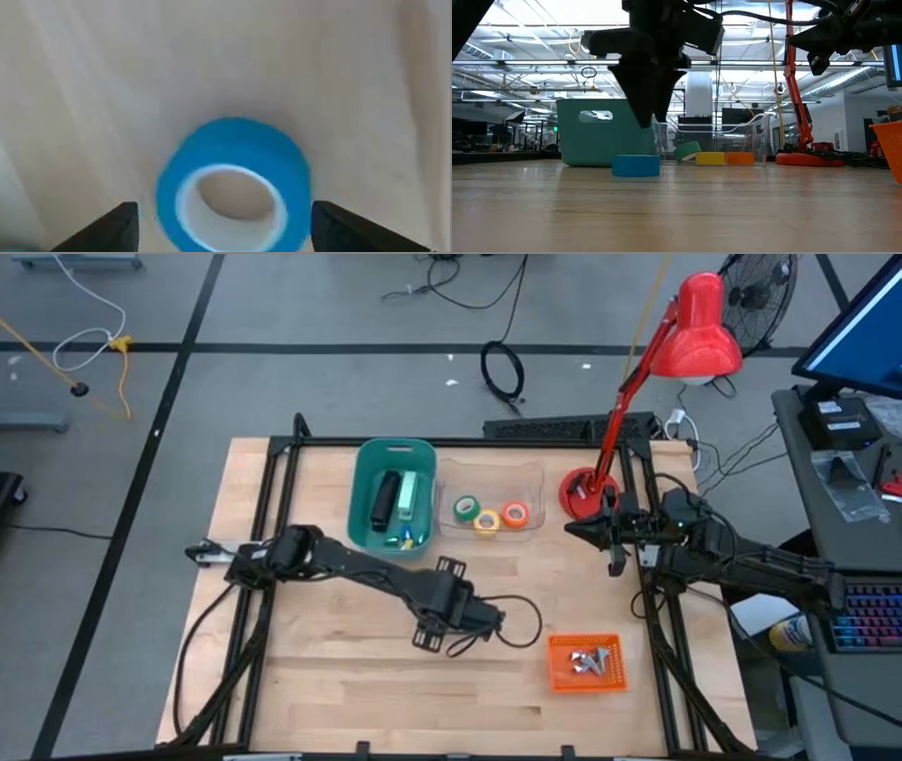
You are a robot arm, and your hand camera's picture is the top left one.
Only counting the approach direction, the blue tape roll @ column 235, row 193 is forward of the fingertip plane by 7 cm.
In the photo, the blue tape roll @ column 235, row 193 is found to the right of the gripper.
